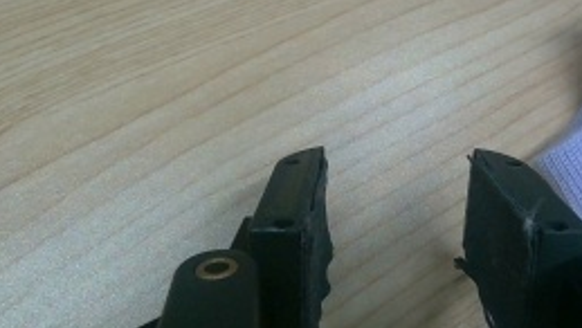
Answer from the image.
Operator: For the log: distance between point (562, 73) and point (396, 210) (inches)? Round it. Return JSON.
Robot: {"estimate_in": 3}
Operator: So how far is point (443, 25) from point (43, 64) (inches)? Round it. Return JSON.
Robot: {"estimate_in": 4}
Operator: quick q: point (106, 295) under 6 in from the cam? Return JSON.
Robot: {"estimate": true}
Operator: How much distance lies between point (75, 43) and point (266, 84), point to point (inches)? Round it. Return JSON.
Robot: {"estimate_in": 2}
Operator: Guess how far point (43, 64) is from the lens. I need it in inches. Round it. Return JSON.
Robot: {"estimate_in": 5}
Operator: Relative to the camera, is point (396, 210) nearer than point (562, 73)? Return JSON.
Robot: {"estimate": true}
